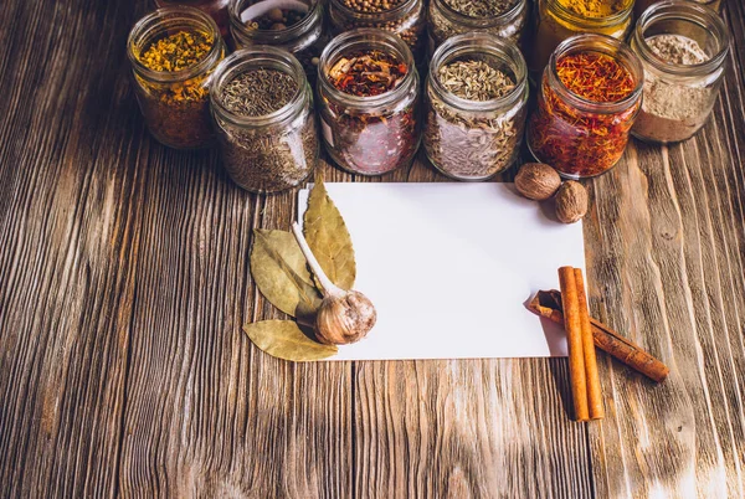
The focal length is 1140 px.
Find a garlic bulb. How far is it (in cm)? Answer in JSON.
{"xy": [338, 305], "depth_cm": 62.4}
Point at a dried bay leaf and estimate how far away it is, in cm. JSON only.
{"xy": [329, 237], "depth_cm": 66.1}
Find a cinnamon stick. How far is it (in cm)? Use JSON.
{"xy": [574, 343], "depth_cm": 62.2}
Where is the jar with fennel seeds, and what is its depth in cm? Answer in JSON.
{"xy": [474, 106], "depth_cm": 62.1}
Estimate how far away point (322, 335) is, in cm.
62.8
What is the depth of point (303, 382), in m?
0.635
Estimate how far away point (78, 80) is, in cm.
72.3
